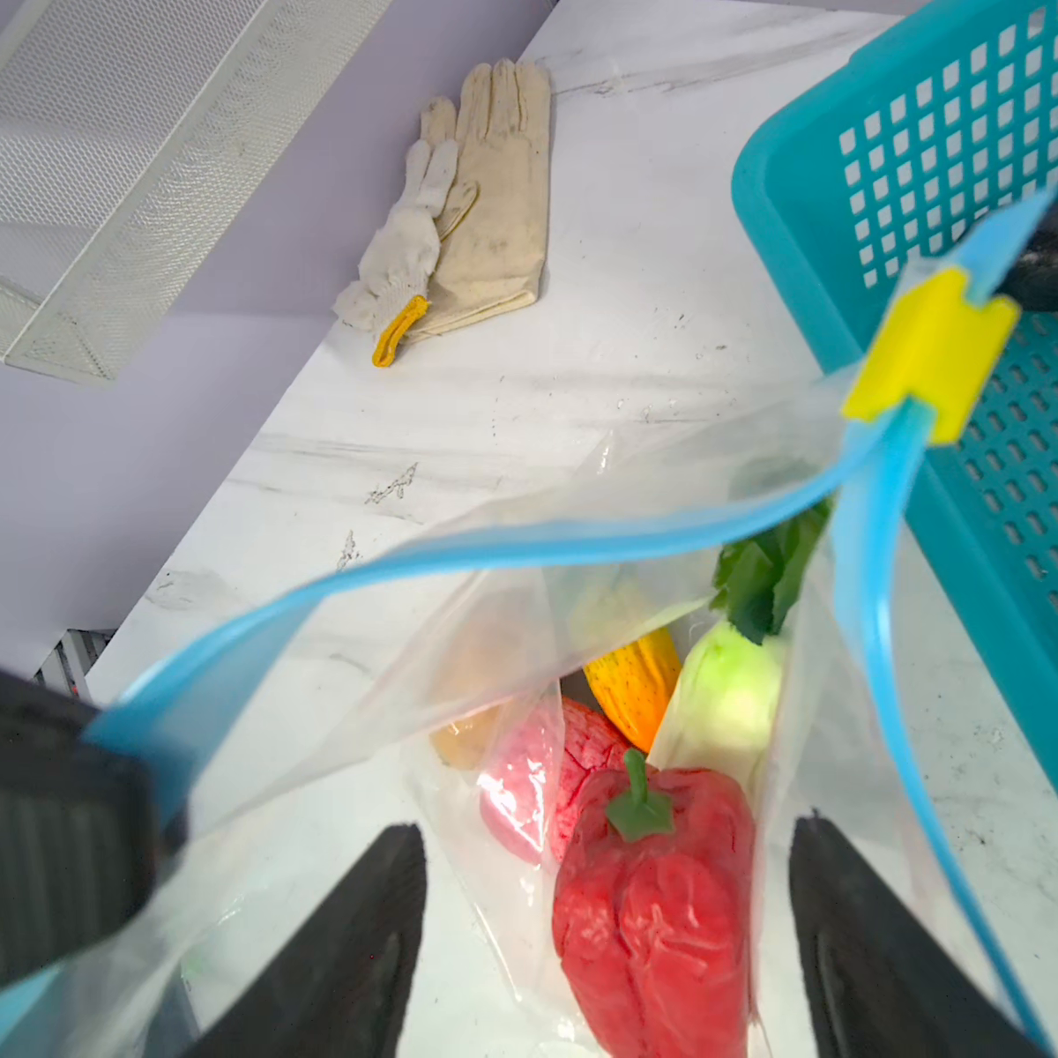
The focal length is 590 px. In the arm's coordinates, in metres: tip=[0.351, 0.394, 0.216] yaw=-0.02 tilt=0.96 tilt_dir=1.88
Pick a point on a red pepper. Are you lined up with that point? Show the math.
Red pepper: pixel (652, 915)
Where the gripper would land if lowered vertically: (728, 824)
Gap right in the image ≈ -0.017 m
Gap up in the image ≈ -0.019 m
Image right, in the arm's axes = (cos(yaw), sin(yaw)) = (cos(-0.02), sin(-0.02)) = (1.000, -0.020)
Image up, in the arm's axes = (-sin(yaw), cos(yaw)) = (0.020, 1.000)
Move = gap right × image right + gap up × image up = -0.017 × (1.000, -0.020) + (-0.019) × (0.020, 1.000) = (-0.017, -0.019) m
Goal = tip + move = (0.351, 0.394) + (-0.017, -0.019) = (0.334, 0.375) m
Length of the move = √((-0.017)² + (-0.019)²) = 0.025 m
Lined up (within 0.02 m)? 0.025 ≥ 0.02, so no
